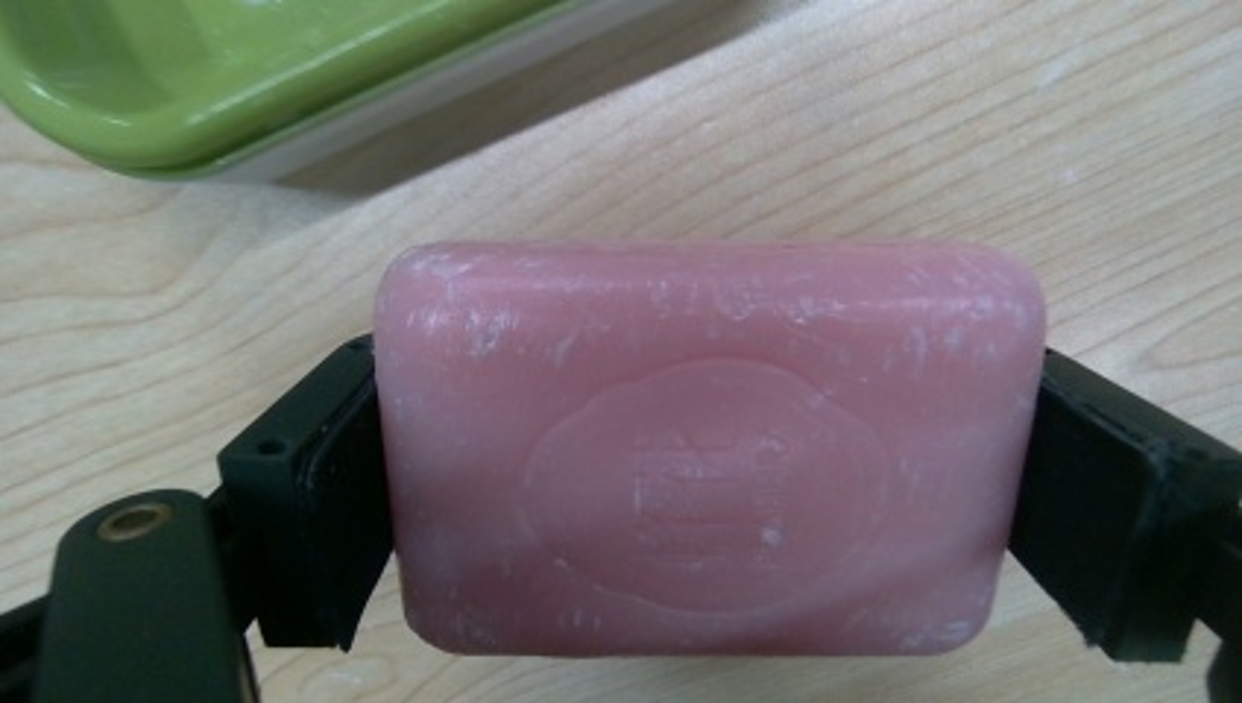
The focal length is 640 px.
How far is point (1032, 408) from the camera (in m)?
0.07
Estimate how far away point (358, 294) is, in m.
0.13
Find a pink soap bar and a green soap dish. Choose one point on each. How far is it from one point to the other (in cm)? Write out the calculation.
Pink soap bar: pixel (710, 426), depth ~ 7.1 cm
Green soap dish: pixel (265, 101), depth ~ 8.6 cm
Gap in the image plane ~ 7.2 cm
Depth gap = 8.6 - 7.1 = 1.5 cm
Straight-line distance = sqrt(gap in the image plane**2 + depth gap**2) = sqrt(7.2**2 + 1.5**2) = 7.4 cm
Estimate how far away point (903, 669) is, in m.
0.14
